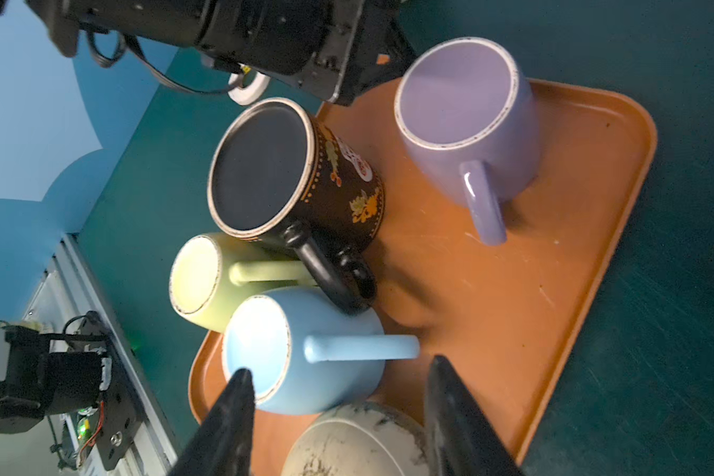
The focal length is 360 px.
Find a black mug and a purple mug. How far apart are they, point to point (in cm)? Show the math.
Black mug: pixel (295, 195), depth ≈ 23.1 cm
Purple mug: pixel (465, 98), depth ≈ 21.3 cm
Difference in the image plane ≈ 11.6 cm
Depth difference = 23.1 − 21.3 = 1.8 cm
Total distance = √(difference in the image plane² + depth difference²) = √(11.6² + 1.8²) = 11.7 cm
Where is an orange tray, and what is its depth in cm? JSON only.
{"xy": [493, 307], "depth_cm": 24.8}
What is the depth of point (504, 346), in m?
0.237
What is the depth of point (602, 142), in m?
0.244
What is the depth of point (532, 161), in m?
0.232
